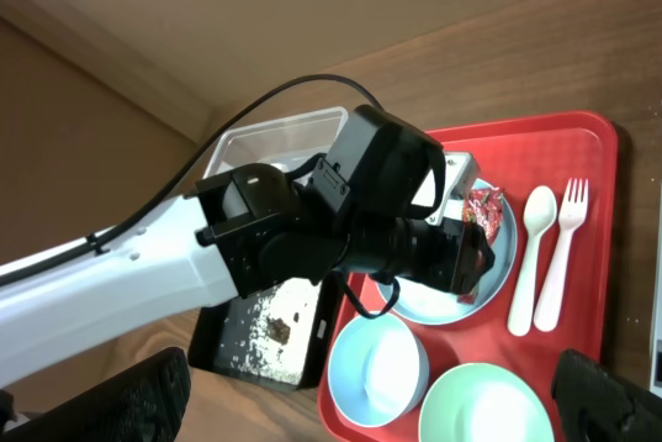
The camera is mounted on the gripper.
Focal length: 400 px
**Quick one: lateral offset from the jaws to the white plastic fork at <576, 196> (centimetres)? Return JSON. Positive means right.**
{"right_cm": 20.9}

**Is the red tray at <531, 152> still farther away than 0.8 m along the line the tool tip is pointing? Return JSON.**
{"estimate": false}

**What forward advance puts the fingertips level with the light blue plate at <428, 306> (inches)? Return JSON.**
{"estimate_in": 12.2}

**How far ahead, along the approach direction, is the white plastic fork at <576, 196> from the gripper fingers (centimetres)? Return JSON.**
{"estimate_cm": 31.2}

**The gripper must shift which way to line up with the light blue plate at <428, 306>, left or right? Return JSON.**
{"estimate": "right"}

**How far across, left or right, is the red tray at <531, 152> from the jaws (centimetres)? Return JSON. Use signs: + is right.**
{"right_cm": 18.5}

